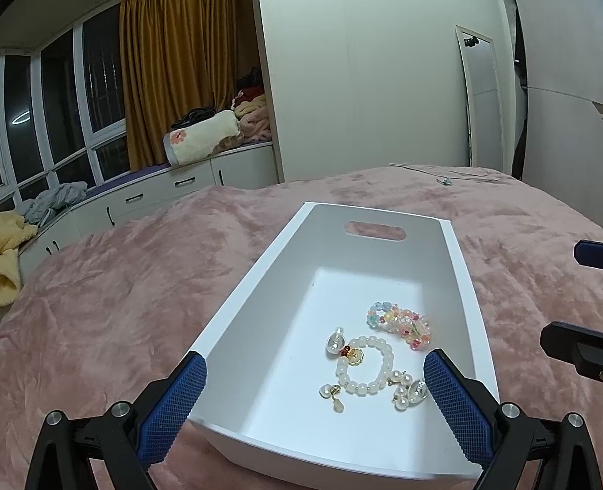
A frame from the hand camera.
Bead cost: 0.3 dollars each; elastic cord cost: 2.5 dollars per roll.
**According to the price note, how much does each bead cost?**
Each bead costs 0.3 dollars.

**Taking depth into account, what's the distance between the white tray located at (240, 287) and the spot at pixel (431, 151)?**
159.0 centimeters

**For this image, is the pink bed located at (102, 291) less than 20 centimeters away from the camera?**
no

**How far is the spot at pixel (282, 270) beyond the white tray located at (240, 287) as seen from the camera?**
5.2 centimeters

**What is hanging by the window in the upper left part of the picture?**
A golden-brown curtain

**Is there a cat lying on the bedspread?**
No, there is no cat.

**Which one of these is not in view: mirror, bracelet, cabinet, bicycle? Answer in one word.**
Bicycle

